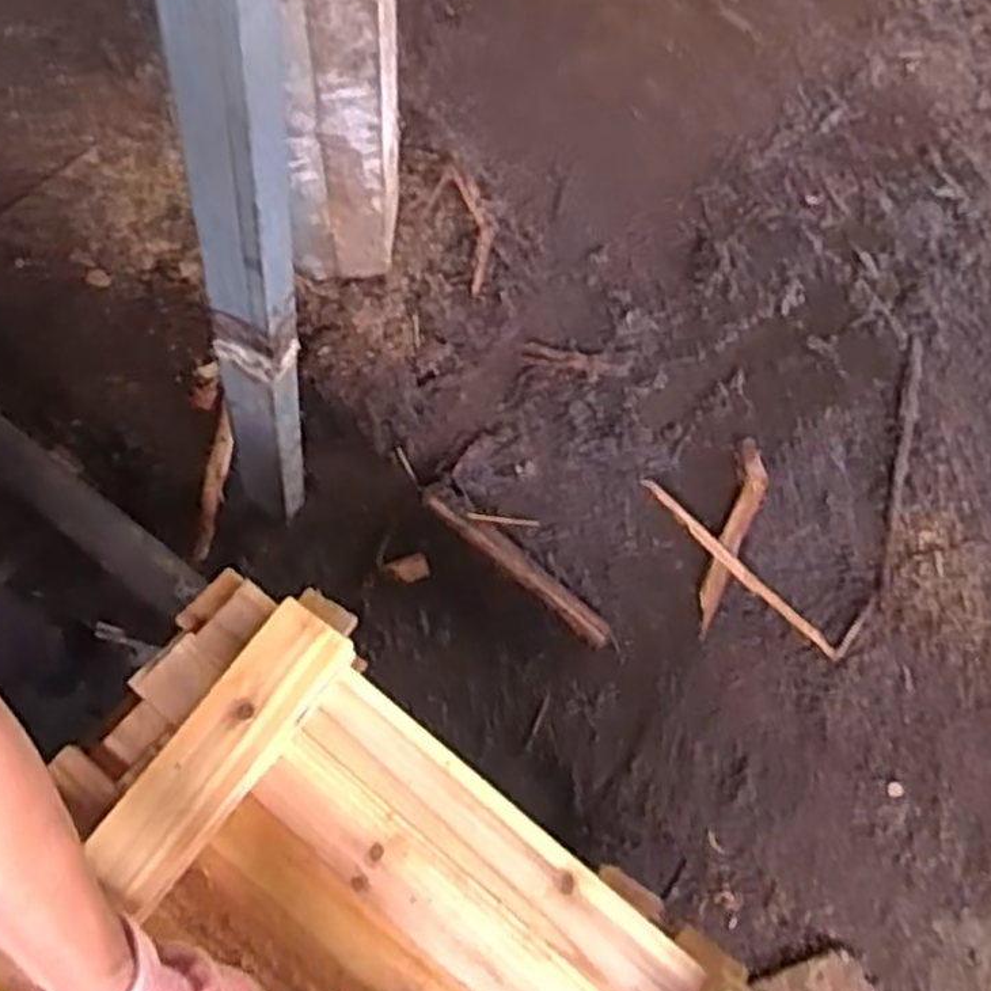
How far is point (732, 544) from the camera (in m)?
1.047
